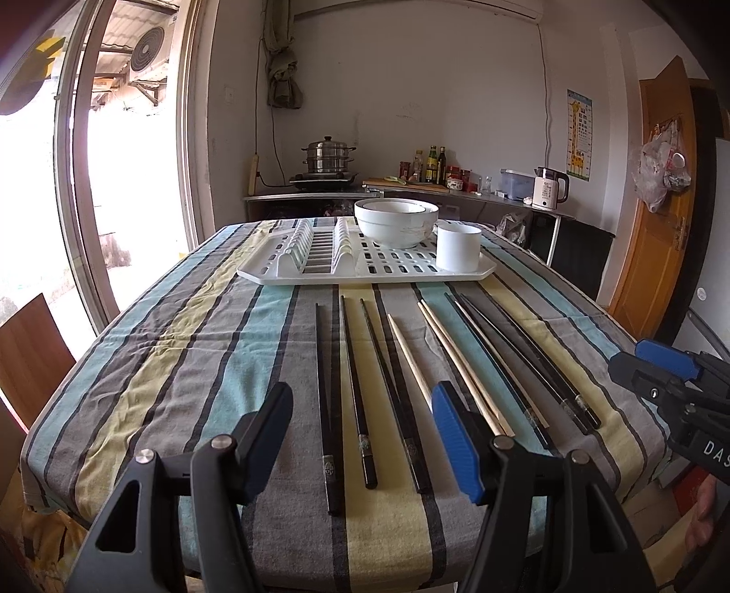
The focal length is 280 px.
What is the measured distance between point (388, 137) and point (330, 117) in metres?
0.40

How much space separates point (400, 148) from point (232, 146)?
3.326 feet

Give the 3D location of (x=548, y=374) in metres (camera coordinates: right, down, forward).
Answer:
(0.180, 0.058, 0.221)

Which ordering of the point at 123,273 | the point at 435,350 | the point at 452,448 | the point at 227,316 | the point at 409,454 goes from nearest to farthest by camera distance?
the point at 452,448
the point at 409,454
the point at 435,350
the point at 227,316
the point at 123,273

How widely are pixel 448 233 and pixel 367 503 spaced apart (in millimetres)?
346

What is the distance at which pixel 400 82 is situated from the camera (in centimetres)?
131.7

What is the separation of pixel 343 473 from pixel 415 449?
0.05m

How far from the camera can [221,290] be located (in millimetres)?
359

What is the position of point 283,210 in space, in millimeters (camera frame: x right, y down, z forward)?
(-446, -595, 1510)

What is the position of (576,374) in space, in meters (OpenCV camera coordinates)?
(0.219, 0.062, 0.218)

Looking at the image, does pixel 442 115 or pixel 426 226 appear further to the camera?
pixel 442 115

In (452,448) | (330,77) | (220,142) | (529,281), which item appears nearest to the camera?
(452,448)

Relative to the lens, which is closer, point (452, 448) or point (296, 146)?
point (452, 448)

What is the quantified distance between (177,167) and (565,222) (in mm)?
2255

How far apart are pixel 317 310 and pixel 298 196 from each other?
46.81 inches

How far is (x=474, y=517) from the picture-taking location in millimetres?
118

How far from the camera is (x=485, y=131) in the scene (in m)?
1.39

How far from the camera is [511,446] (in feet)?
0.23

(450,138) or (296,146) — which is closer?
(450,138)

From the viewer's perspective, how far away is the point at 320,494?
5.34 inches

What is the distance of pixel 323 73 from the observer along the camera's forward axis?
1314 millimetres

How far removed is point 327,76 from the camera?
1.33m

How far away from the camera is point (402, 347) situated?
0.842ft
